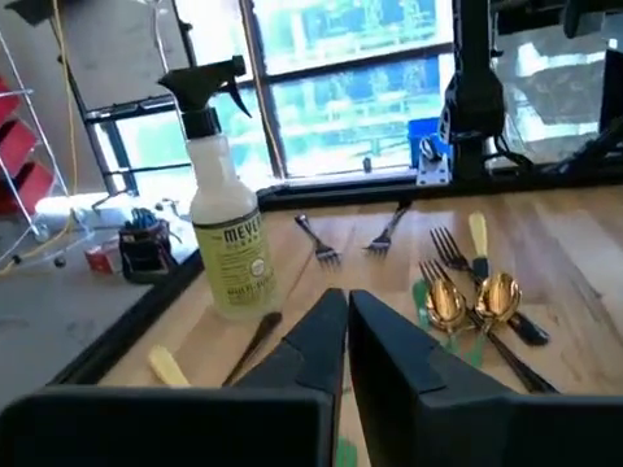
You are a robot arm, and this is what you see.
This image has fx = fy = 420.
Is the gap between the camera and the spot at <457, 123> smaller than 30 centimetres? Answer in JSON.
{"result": false}
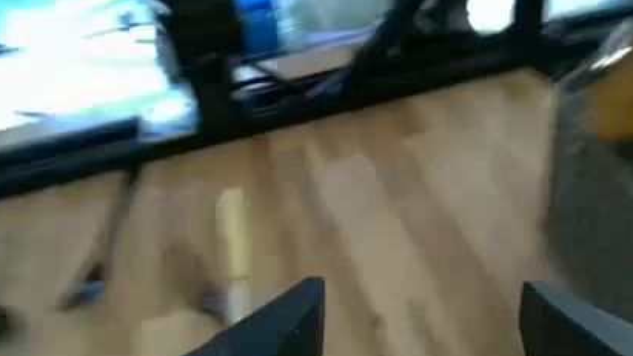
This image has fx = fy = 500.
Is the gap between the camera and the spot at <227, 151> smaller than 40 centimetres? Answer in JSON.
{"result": false}
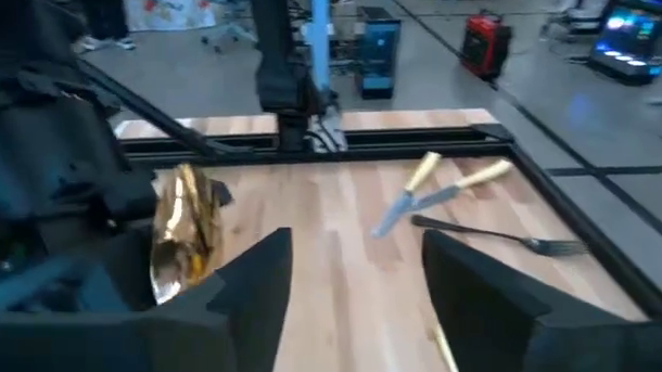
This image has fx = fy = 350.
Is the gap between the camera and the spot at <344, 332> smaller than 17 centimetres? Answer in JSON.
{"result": false}
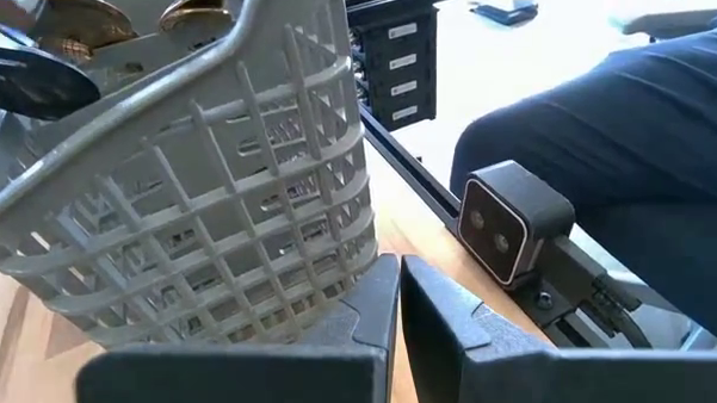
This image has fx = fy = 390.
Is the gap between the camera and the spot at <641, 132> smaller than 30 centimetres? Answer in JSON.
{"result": false}
